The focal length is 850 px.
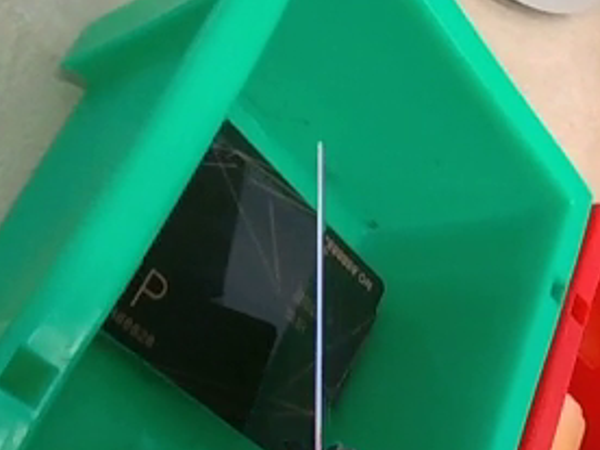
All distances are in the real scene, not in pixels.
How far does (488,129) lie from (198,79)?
9.5 cm

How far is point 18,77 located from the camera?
0.702 ft

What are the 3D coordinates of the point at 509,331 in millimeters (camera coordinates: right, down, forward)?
(54, 27, 213)

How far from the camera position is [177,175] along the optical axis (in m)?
0.144

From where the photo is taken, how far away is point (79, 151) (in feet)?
0.640

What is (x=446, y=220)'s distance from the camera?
0.844 ft

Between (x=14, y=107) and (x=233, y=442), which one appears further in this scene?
(x=233, y=442)

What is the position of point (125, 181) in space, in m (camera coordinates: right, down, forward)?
(-0.027, -0.006, 0.137)

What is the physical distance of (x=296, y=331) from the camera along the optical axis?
224 millimetres

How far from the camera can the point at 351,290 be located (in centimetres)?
23.8

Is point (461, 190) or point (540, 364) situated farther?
point (461, 190)

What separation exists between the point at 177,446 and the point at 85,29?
0.109 m

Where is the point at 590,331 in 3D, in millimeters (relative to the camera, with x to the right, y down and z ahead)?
(96, 35, 272)

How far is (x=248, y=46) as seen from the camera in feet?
0.517

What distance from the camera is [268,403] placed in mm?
214

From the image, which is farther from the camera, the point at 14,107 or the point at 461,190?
the point at 461,190

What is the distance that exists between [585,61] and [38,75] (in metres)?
0.274

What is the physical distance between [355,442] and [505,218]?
0.253ft

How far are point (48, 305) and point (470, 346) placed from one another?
12.5cm

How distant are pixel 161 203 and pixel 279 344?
0.087 m

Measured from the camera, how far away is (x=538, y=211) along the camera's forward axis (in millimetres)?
235
